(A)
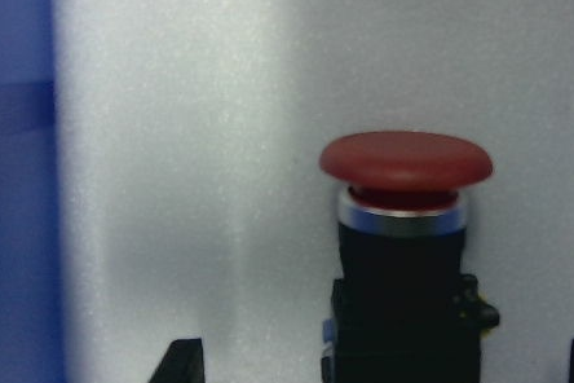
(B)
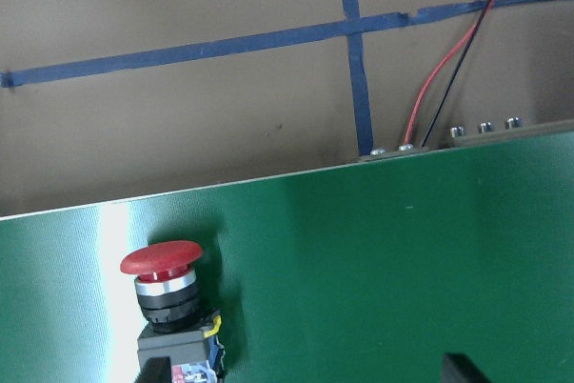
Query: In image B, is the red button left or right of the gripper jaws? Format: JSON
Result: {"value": "left"}
